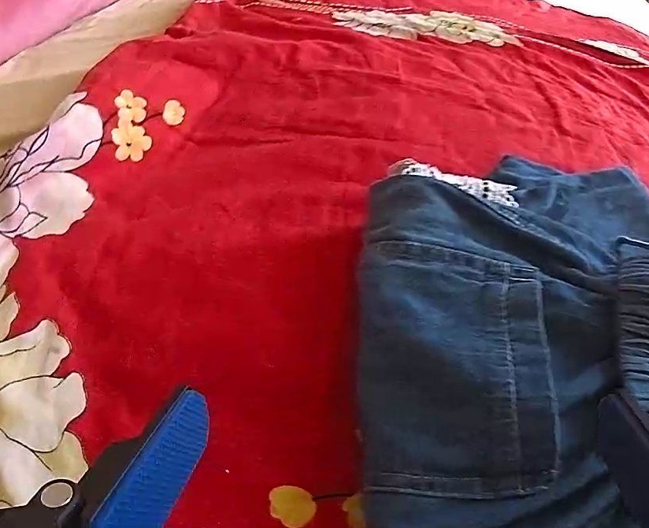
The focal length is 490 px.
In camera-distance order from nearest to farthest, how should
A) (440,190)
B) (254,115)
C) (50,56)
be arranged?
(440,190) → (254,115) → (50,56)

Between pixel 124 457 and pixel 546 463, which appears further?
pixel 546 463

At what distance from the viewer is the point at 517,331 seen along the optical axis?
6.27 inches

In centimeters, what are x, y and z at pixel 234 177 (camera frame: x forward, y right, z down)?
(27.5, -5.3, -4.9)

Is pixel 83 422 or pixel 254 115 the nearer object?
pixel 83 422

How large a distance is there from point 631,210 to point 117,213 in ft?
0.951

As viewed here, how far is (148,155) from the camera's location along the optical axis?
28.6cm

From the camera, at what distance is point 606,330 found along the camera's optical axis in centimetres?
15.7

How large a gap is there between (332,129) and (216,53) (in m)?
0.125

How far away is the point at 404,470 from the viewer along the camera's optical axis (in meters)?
0.143

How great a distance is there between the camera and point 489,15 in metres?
0.545

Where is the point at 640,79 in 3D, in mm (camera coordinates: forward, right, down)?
(435, 352, -214)

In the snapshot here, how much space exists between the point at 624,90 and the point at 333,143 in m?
0.352

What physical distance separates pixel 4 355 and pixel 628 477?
8.95 inches

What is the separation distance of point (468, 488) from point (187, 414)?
3.40 inches

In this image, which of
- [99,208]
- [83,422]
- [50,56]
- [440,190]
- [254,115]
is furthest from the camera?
[50,56]

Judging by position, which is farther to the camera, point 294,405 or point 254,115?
point 254,115

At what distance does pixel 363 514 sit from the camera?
14.6 cm

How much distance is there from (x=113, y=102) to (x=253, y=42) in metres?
0.140

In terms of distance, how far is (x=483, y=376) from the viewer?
15.0cm

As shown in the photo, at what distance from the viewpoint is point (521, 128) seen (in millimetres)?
328

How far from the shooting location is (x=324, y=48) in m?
0.375

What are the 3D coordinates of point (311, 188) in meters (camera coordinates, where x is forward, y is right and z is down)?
(0.270, -0.008, -0.042)
